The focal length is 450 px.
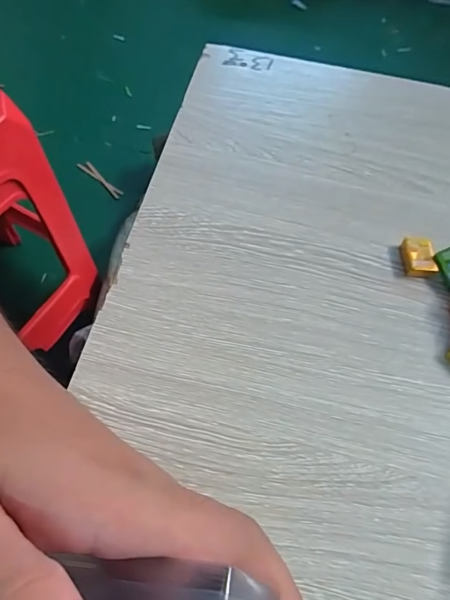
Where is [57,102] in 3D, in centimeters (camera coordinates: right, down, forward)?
(-57.6, -65.7, 154.4)

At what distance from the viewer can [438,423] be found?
0.254 metres

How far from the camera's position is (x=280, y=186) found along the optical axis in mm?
346

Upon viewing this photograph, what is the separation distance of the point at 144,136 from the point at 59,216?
2.481ft

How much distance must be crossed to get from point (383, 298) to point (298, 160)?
0.427ft

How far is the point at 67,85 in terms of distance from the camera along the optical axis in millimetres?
1574

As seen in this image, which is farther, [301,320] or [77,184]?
[77,184]

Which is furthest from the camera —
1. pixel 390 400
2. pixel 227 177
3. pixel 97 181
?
pixel 97 181

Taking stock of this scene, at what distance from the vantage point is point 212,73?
41.4 cm

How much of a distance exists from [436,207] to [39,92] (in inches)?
64.33

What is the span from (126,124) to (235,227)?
1.269 m

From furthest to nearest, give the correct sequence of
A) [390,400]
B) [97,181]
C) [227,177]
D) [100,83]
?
[100,83] → [97,181] → [227,177] → [390,400]

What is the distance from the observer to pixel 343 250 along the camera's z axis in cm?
31.6

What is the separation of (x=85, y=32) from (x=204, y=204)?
5.623 feet

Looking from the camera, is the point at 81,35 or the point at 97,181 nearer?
the point at 97,181

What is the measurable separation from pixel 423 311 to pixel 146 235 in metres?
0.184

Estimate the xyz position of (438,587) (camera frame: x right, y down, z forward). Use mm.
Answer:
(98, 135, 206)

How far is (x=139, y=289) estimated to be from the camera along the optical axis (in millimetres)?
279

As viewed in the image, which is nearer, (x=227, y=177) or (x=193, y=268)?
(x=193, y=268)

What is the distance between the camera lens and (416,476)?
0.771 feet

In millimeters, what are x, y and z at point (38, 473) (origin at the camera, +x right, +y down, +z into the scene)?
(-50, 47, 109)

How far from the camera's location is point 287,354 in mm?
267

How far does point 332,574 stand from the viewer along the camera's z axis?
203 mm
